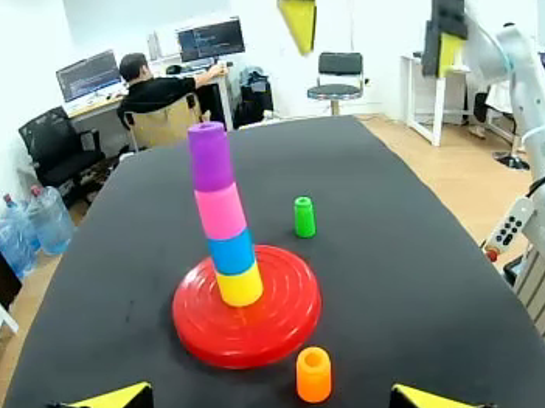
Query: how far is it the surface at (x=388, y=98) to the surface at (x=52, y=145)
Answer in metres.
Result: About 3.28 m.
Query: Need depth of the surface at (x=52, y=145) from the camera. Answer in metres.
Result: About 2.17 m.
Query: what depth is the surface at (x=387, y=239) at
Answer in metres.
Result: About 0.45 m.
